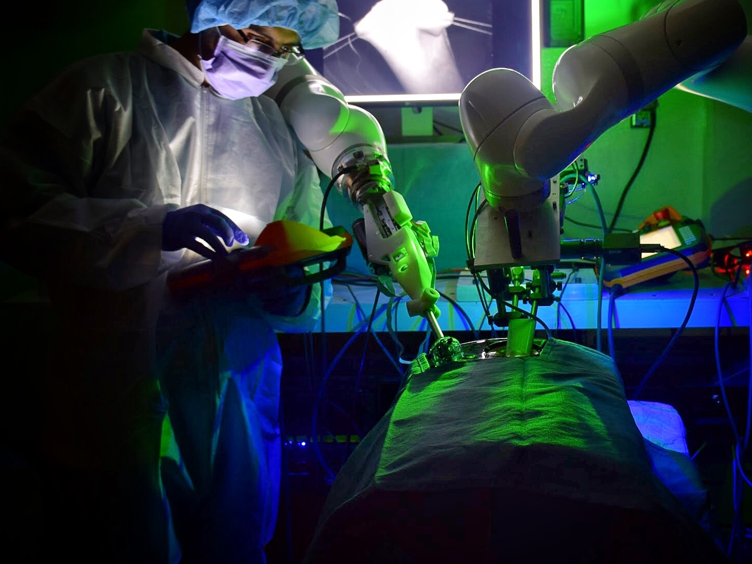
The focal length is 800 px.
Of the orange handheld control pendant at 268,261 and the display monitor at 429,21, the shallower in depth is the orange handheld control pendant.
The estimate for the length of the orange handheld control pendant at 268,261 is 12 inches.
